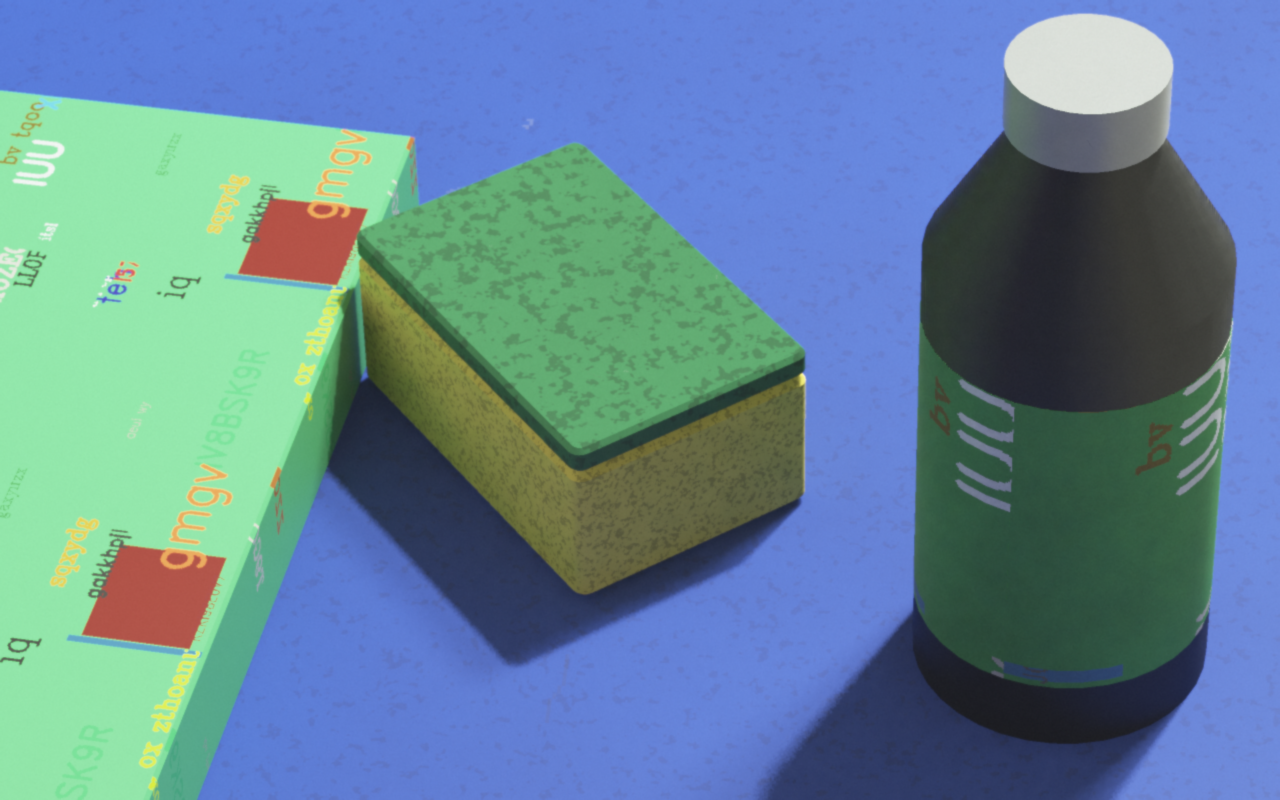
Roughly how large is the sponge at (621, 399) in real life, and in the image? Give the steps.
Actual size ~ 9.4 cm
Opposite edges: (430, 201), (740, 523)
Apparent size = sqrt((740 - 430)**2 + (523 - 201)**2) = 447 px
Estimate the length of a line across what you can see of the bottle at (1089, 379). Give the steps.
Actual size ~ 5.7 cm
Opposite edges: (918, 373), (1227, 384)
Apparent size = sqrt((1227 - 918)**2 + (384 - 373)**2) = 309 px
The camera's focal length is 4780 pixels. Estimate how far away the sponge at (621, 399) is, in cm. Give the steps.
Depth = focal length * actual size / apparent size = 4780 * 9.4 / 447 = 100.5 cm
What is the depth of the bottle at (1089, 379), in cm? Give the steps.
Depth = focal length * actual size / apparent size = 4780 * 5.7 / 309 = 88.2 cm
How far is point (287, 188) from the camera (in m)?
1.015
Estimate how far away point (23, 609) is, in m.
0.917
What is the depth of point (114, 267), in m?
0.996
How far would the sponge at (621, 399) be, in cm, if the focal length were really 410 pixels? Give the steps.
Depth = focal length * actual size / apparent size = 410 * 9.4 / 447 = 8.6 cm
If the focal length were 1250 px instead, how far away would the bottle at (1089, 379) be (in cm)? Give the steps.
Depth = focal length * actual size / apparent size = 1250 * 5.7 / 309 = 23.1 cm
